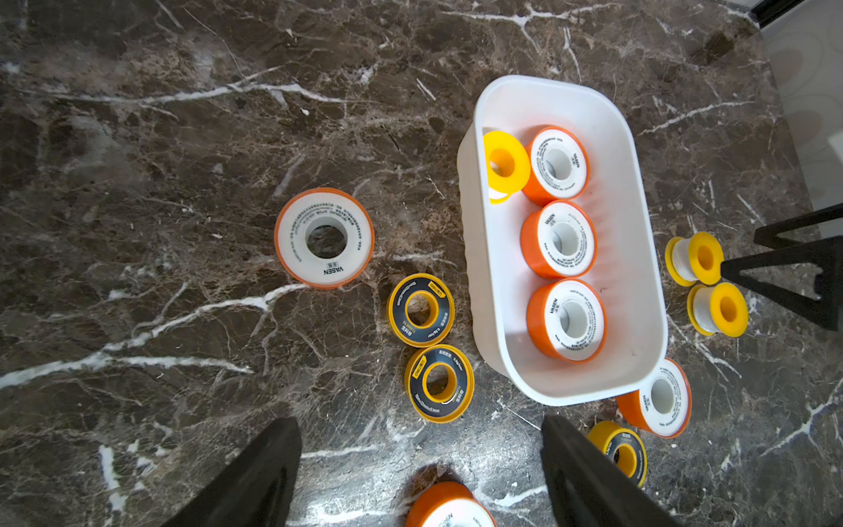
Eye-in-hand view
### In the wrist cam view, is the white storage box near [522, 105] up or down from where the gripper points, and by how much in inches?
Up by 3.4 in

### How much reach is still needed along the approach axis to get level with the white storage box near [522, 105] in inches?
Approx. 9.6 in

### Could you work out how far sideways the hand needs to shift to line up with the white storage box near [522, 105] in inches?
Right by 3.8 in

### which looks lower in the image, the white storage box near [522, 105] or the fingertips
The fingertips

